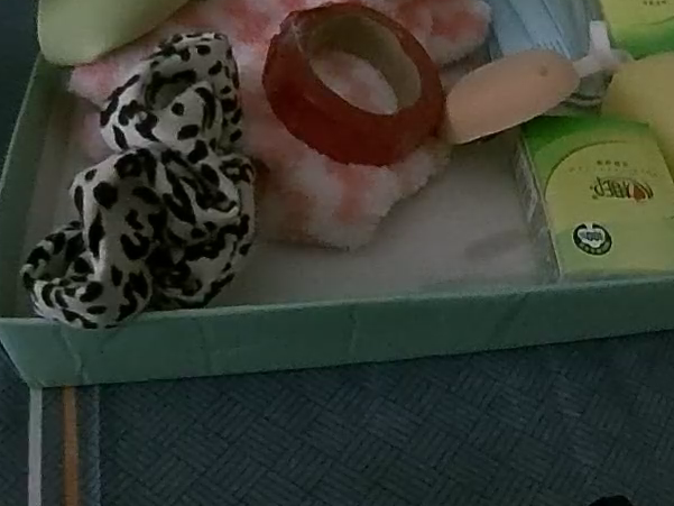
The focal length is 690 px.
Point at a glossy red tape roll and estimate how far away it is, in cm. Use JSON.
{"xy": [340, 130], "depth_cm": 18.2}
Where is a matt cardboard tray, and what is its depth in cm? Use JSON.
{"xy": [452, 272], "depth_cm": 19.2}
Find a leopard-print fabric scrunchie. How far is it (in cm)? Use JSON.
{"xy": [159, 231], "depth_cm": 14.5}
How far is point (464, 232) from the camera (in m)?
0.20
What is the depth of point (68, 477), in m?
0.16
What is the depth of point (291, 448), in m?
0.16
